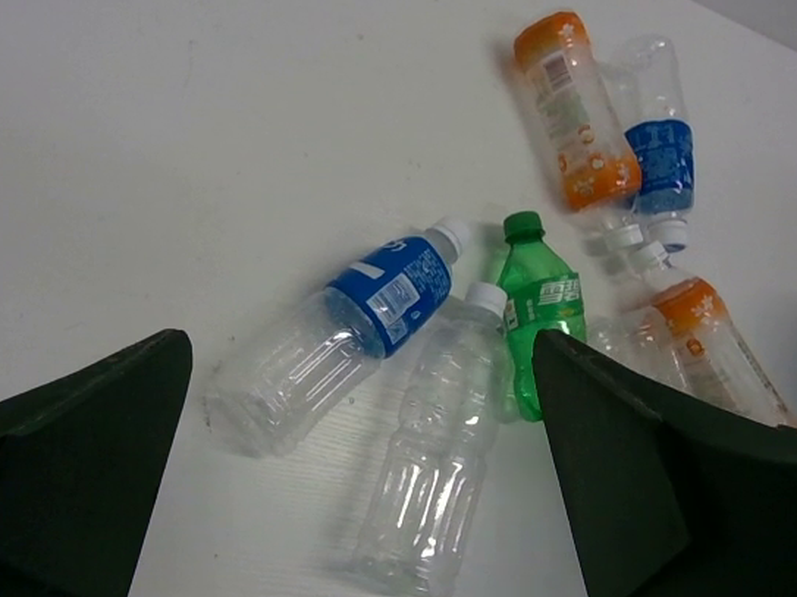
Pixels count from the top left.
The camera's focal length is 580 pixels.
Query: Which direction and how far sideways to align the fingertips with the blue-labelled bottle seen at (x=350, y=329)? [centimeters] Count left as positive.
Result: 1.5
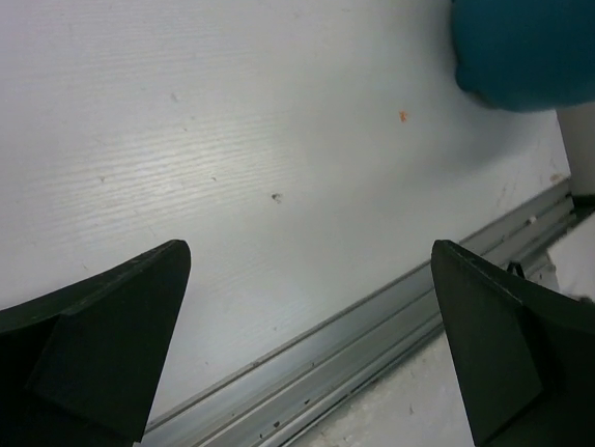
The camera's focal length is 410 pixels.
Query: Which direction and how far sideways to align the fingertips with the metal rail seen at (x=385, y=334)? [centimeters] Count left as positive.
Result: -6.2
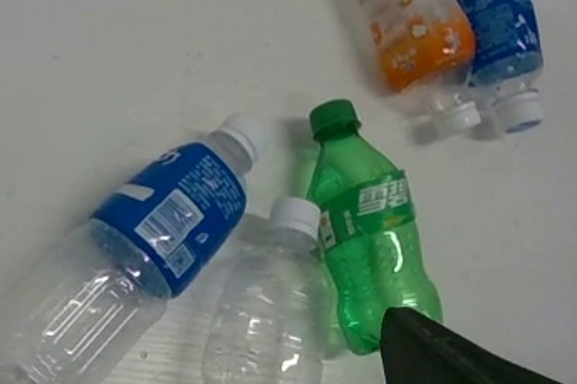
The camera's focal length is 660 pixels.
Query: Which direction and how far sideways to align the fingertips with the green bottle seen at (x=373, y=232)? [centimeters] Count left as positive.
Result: -10.1
